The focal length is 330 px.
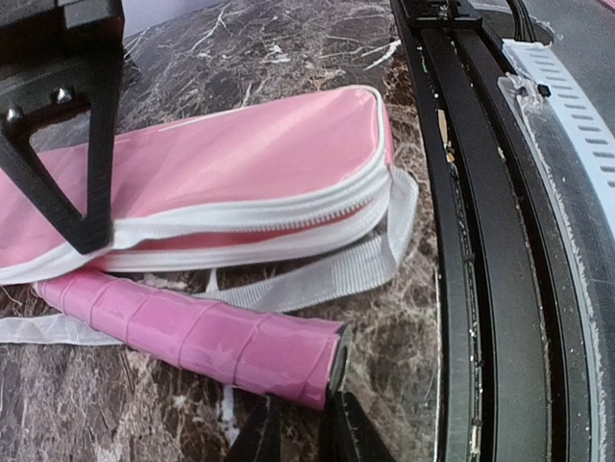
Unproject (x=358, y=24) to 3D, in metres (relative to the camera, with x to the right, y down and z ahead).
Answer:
(0.056, -0.193, 0.263)

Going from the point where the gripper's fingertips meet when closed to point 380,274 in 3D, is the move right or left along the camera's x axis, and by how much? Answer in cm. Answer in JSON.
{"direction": "right", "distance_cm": 2.7}

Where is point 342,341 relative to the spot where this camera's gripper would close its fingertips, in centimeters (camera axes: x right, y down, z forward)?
(1.1, -2.1, 0.3)

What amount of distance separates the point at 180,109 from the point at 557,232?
0.27m

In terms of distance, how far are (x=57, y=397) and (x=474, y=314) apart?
201mm

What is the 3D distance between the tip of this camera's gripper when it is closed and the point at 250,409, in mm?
28

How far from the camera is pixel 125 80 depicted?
332 mm

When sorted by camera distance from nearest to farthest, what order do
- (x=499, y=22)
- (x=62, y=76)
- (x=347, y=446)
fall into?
(x=347, y=446) → (x=62, y=76) → (x=499, y=22)

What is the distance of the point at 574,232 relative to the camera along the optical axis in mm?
108

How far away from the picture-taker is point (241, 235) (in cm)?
12.6

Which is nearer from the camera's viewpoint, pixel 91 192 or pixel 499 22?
pixel 91 192

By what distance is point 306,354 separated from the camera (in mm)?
89

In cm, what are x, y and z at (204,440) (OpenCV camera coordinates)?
(-3.6, 7.8, 10.4)

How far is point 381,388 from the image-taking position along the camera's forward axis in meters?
0.10

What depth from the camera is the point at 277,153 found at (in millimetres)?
134

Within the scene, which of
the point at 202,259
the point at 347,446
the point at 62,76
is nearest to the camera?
the point at 347,446

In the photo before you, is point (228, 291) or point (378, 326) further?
point (228, 291)

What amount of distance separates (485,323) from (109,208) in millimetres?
151

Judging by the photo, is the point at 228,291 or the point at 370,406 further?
the point at 228,291

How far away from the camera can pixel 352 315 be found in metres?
0.12

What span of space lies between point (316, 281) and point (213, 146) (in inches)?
3.05

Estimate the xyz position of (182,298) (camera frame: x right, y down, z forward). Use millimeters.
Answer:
(-42, 24, 113)

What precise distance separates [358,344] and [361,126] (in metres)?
0.08

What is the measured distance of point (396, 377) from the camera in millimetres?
103

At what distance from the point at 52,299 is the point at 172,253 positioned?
2.85 inches

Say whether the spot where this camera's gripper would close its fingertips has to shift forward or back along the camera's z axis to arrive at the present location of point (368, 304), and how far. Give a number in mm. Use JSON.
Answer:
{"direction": "forward", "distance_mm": 29}

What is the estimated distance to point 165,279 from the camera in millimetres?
149
